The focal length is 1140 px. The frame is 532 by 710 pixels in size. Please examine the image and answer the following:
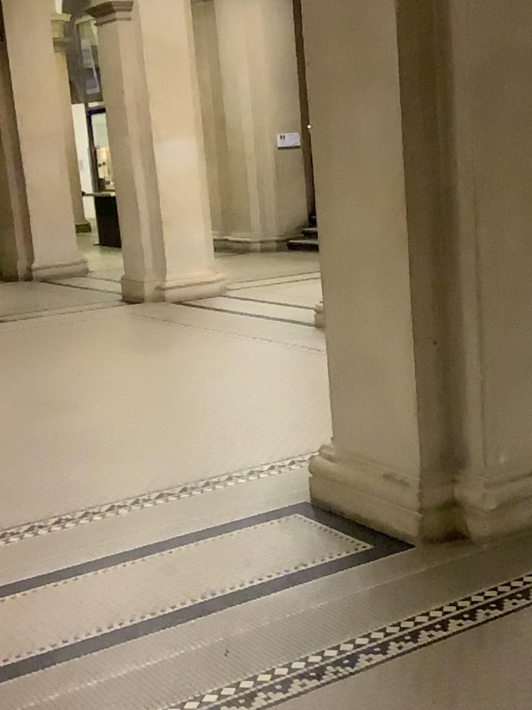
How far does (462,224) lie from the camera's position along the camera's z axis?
4389mm

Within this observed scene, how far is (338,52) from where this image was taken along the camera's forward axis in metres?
4.46

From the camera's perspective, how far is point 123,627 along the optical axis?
3.94 m

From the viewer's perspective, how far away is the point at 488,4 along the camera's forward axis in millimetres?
4277

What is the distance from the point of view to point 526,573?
406 cm

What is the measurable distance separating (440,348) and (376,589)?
1013 millimetres

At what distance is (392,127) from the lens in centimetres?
443

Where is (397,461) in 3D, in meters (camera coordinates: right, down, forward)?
(0.53, 0.43, 4.57)

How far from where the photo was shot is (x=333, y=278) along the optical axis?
4782mm

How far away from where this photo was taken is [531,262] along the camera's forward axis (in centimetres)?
444

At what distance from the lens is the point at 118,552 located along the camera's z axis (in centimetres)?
472

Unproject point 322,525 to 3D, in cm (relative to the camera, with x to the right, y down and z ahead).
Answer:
(24, 73, 485)

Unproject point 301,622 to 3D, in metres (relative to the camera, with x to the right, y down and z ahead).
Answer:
(0.12, 0.90, 3.84)
